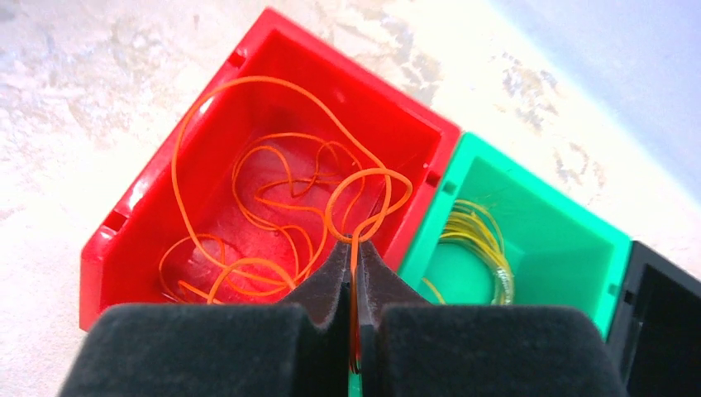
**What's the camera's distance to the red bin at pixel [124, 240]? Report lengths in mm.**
150

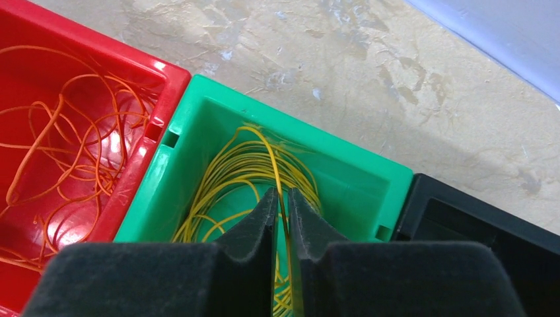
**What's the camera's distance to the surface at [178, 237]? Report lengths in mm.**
181

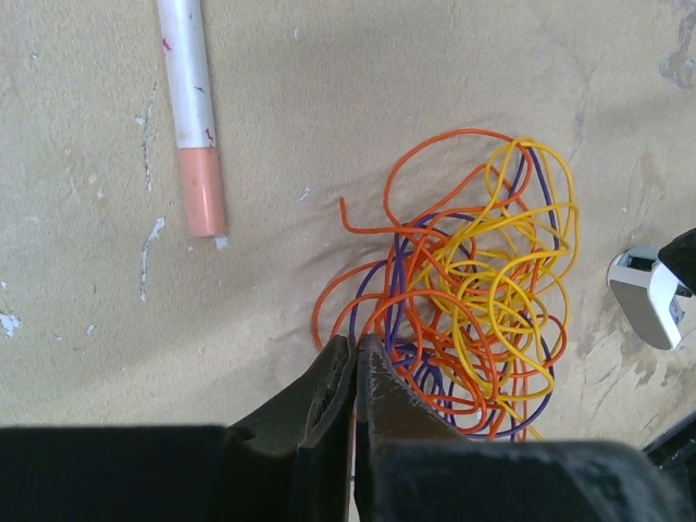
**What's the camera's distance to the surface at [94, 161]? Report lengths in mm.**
160

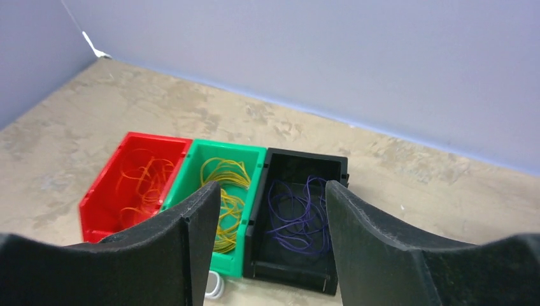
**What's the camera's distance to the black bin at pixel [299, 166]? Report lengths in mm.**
428

